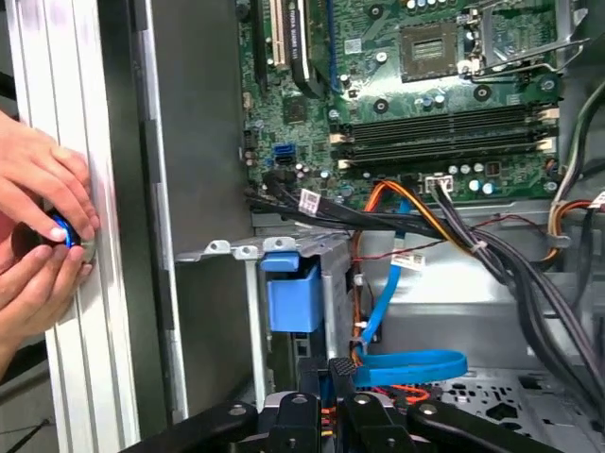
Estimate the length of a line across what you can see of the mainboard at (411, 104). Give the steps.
Real span ≈ 24.1 cm
Endpoints: (243, 104), (556, 104)
Span in the image = 556 − 243 = 313 px
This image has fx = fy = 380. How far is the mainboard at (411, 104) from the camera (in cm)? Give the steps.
Depth = focal length × real span / span in the image = 380 × 24.1 / 313 = 29.3 cm
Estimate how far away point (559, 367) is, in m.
0.18
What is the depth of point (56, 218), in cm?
37.8
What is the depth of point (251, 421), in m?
0.10
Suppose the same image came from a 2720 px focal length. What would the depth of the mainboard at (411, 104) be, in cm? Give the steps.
Depth = focal length × real span / span in the image = 2720 × 24.1 / 313 = 209.4 cm
